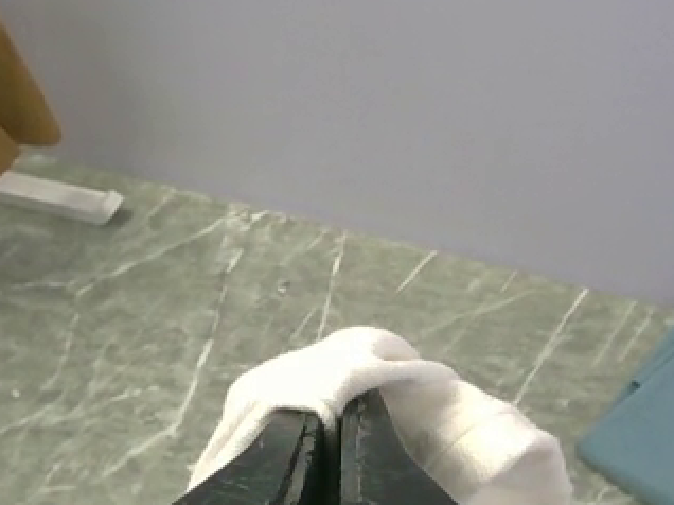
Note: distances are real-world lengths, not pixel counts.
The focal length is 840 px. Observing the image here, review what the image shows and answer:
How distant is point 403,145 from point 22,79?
1.084ft

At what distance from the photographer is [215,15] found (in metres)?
0.716

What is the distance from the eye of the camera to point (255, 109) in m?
0.778

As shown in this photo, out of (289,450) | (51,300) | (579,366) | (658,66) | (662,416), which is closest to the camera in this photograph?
(289,450)

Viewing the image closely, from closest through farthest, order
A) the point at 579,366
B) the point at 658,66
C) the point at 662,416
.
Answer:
the point at 658,66
the point at 662,416
the point at 579,366

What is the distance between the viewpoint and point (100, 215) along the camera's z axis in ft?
2.754

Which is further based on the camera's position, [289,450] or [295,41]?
[295,41]

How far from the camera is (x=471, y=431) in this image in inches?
5.77

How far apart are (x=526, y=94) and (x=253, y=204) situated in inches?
12.65

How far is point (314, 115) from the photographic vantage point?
2.483ft

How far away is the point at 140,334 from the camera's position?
2.501 feet

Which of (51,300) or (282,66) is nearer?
(282,66)

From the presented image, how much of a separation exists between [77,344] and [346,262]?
0.855ft

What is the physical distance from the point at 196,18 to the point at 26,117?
0.563 ft

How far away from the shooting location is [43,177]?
89.9 cm

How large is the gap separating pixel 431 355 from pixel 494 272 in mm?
117

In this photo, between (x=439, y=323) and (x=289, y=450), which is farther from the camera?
(x=439, y=323)

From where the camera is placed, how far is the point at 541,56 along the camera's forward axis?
0.636 metres

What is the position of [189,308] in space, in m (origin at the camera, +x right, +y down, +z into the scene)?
(-0.137, 0.053, 0.780)

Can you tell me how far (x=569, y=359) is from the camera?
2.405ft

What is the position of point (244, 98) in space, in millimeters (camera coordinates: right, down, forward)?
(-83, -139, 771)

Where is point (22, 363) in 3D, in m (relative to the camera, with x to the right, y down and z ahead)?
(-0.279, 0.099, 0.744)

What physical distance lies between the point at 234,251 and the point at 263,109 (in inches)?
5.69
